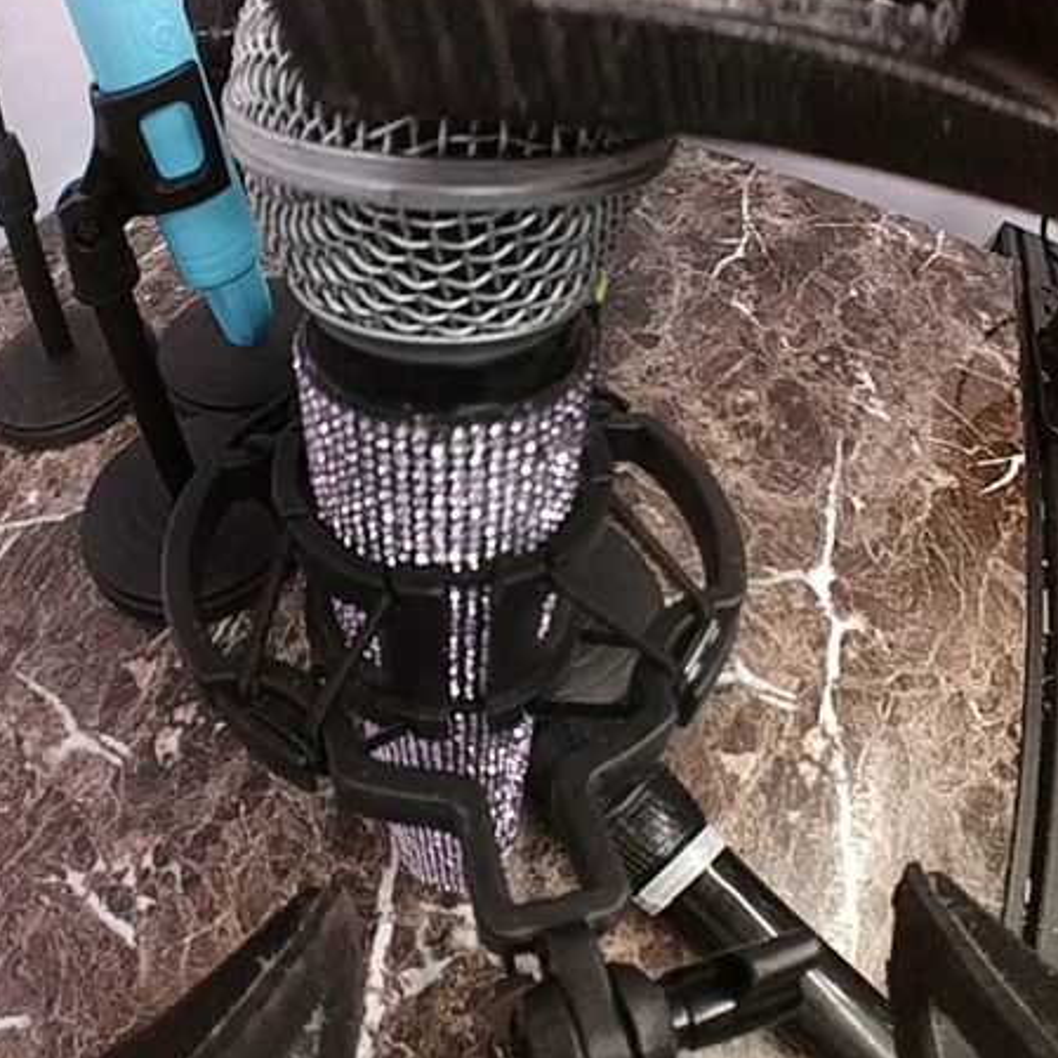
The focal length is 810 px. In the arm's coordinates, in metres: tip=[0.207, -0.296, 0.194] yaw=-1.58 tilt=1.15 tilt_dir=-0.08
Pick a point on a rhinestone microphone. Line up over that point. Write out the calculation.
Rhinestone microphone: at (441, 243)
Going straight down, the gripper lands at: (626, 928)
Error right in the image ~ -0.026 m
Error up in the image ~ 0.045 m
Image right, in the arm's axes = (cos(yaw), sin(yaw)) = (cos(-1.58), sin(-1.58)) = (-0.009, -1.000)
Image up, in the arm's axes = (-sin(yaw), cos(yaw)) = (1.000, -0.009)
Move = error right * image right + error up * image up = -0.026 * (-0.009, -1.000) + 0.045 * (1.000, -0.009) = (0.045, 0.026) m
Target = tip + move = (0.207, -0.296) + (0.045, 0.026) = (0.252, -0.270) m
Distance to move = sqrt(0.045**2 + 0.026**2) = 0.052 m
Lined up already (within 0.02 m)? 0.052 >= 0.02, so no
